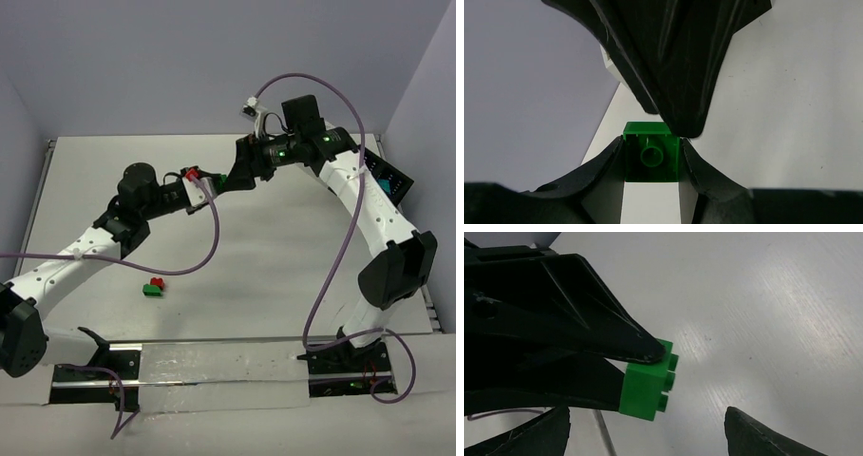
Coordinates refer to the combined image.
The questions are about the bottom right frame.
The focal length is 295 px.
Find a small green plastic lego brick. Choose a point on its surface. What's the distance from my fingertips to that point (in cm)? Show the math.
Where the fingertips would meet: pixel (646, 412), depth: about 14.9 cm
Small green plastic lego brick: pixel (645, 381), depth: about 13.8 cm
Ahead = object depth - fingertip depth = 13.8 - 14.9 = -1.1 cm
Right of the fingertips: about 0.0 cm
Down from the fingertips: about -1.6 cm
Total distance = sqrt(ahead^2 + right^2 + down^2) = sqrt((-1.1)^2 + 0.0^2 + (-1.6)^2) = 1.9 cm
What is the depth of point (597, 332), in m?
0.138
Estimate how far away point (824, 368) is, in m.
0.359
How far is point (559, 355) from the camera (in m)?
0.182
